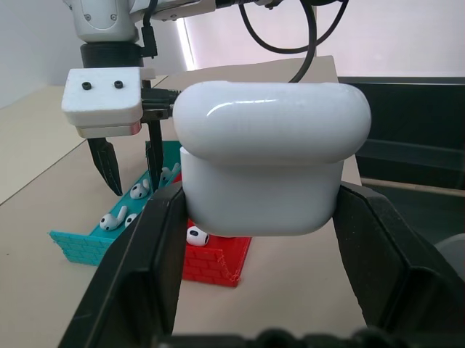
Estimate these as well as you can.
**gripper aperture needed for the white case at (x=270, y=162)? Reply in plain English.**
About 0.045 meters.

